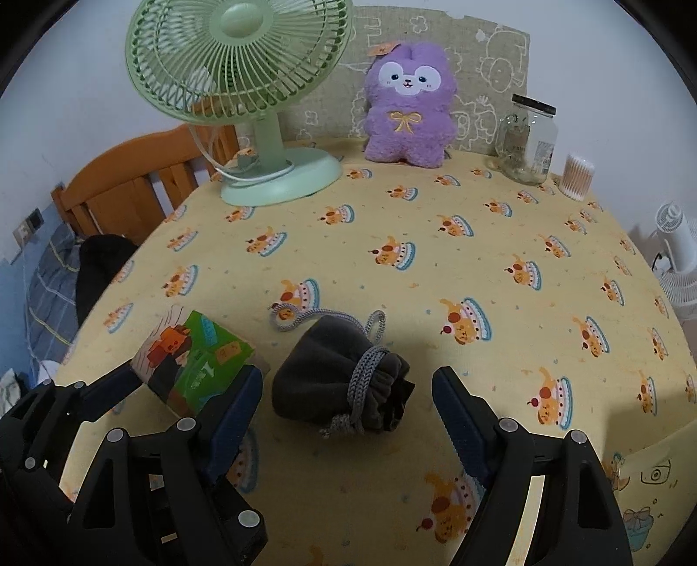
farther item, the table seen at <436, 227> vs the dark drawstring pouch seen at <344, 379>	The table.
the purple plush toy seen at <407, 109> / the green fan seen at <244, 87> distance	225 millimeters.
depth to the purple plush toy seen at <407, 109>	291 millimeters.
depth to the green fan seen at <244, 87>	167 millimeters.
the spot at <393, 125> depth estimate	310 millimeters.
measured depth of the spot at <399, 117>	304 millimeters.
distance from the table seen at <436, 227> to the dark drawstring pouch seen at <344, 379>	186 millimeters.
